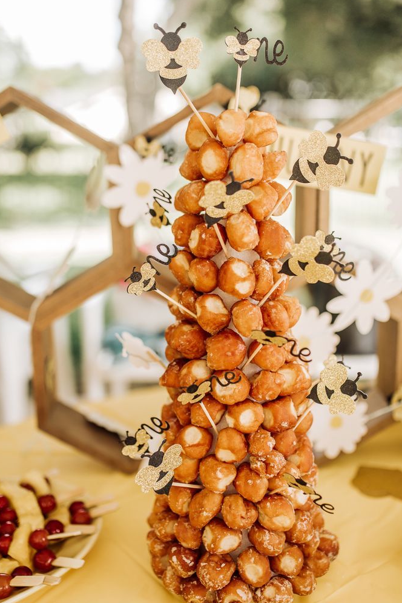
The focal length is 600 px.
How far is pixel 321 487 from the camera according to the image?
3.58 feet

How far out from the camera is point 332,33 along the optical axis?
4903 mm

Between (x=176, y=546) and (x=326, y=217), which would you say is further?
(x=326, y=217)

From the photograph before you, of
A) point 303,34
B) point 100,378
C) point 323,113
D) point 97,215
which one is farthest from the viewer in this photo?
point 97,215

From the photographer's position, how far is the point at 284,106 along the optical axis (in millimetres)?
6270

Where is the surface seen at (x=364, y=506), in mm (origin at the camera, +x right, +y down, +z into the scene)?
(283, 355, 1032)

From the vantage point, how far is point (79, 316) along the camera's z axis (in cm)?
286

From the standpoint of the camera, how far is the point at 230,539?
748mm

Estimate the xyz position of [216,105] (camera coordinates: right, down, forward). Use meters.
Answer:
(0.03, -0.36, 1.11)

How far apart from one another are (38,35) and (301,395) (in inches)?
223

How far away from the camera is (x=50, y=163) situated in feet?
26.0

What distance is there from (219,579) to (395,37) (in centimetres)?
503

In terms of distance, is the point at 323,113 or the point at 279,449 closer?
the point at 279,449

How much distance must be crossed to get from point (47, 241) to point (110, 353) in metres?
4.25

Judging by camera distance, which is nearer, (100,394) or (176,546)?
(176,546)

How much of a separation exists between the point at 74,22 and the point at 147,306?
12.3ft

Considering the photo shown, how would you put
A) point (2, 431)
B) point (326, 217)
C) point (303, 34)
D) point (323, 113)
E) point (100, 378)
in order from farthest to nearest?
point (323, 113)
point (303, 34)
point (100, 378)
point (2, 431)
point (326, 217)

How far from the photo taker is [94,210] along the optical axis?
1201 millimetres

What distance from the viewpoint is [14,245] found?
652cm

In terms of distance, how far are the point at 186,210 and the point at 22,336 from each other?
1927 millimetres

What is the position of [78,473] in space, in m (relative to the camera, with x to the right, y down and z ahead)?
(-0.24, 0.34, 1.19)

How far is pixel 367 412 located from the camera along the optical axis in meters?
1.19

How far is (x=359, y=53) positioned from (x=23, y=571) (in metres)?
5.04
